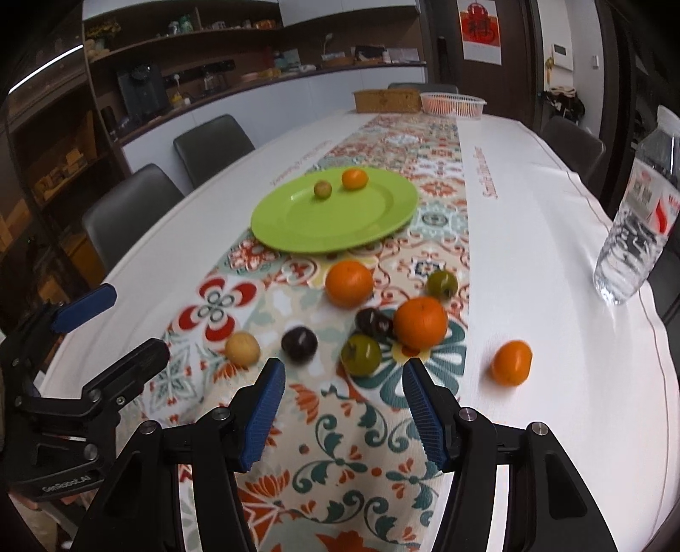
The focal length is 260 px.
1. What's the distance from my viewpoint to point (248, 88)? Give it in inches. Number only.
42.1
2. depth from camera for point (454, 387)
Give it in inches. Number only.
6.5
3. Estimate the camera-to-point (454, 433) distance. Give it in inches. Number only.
2.8
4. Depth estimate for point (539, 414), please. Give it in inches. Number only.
5.3
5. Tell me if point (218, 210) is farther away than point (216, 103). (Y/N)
N.
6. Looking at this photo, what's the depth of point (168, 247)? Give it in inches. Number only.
14.4
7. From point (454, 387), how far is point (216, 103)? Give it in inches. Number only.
56.7
